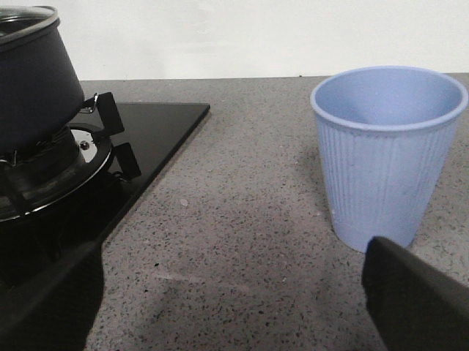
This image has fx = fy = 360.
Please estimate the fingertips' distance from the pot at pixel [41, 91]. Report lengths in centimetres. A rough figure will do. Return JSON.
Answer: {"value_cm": 27}
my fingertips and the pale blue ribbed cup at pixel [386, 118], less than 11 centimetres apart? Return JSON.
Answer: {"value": false}
